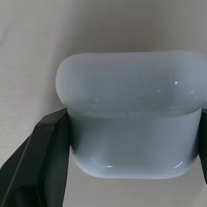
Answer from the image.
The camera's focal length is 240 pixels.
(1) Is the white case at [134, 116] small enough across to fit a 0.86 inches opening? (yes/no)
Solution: No.
